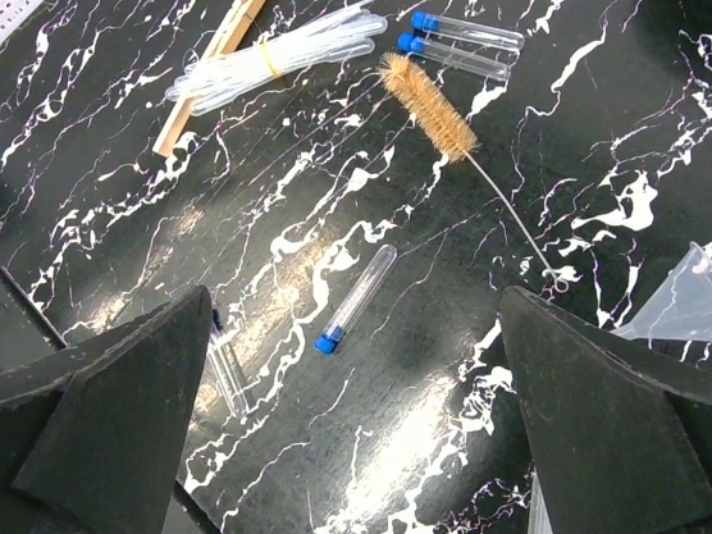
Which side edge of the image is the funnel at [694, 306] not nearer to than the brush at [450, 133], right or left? Left.
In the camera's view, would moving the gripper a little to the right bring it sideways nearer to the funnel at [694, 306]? Yes.
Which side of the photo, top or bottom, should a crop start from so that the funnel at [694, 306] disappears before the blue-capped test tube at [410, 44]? Bottom.
